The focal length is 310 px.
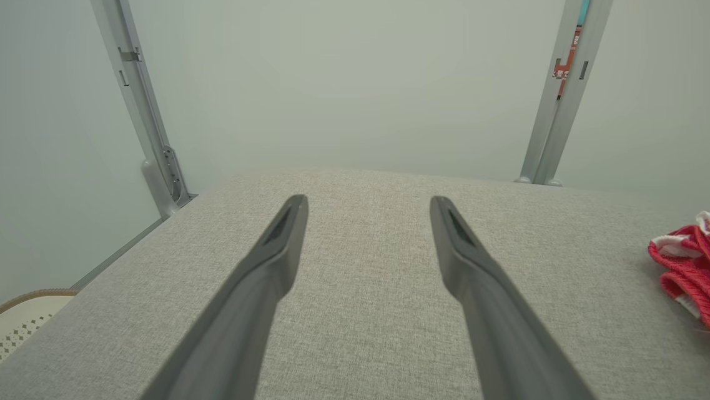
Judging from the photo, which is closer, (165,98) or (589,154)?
(589,154)

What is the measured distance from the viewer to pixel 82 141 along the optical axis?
0.612 meters

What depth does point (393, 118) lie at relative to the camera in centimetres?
70.7

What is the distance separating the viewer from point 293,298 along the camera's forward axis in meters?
0.253

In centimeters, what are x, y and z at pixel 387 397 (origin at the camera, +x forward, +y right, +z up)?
(19.0, 2.0, -12.2)

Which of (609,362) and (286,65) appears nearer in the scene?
(609,362)

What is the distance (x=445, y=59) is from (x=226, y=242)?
0.552m

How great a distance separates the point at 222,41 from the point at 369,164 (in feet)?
1.490

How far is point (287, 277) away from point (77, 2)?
2.638 ft

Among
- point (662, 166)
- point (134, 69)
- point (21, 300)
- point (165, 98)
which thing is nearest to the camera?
point (21, 300)

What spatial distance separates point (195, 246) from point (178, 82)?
64.6 cm

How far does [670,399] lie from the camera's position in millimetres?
175

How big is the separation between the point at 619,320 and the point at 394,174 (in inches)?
11.55

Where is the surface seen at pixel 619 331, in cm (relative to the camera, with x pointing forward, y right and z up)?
(21.4, 19.3, -9.6)

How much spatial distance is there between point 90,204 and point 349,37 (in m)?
0.666

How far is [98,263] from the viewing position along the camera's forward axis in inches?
27.12

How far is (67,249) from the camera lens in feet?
2.012

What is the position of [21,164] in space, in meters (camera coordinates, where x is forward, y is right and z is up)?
(0.510, -0.585, 0.061)

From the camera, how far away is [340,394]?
19.3 cm

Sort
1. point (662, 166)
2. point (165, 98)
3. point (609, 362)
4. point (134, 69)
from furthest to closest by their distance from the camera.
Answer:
point (165, 98), point (134, 69), point (662, 166), point (609, 362)

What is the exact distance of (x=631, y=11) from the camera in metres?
0.506

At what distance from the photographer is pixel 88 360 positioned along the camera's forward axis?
218mm
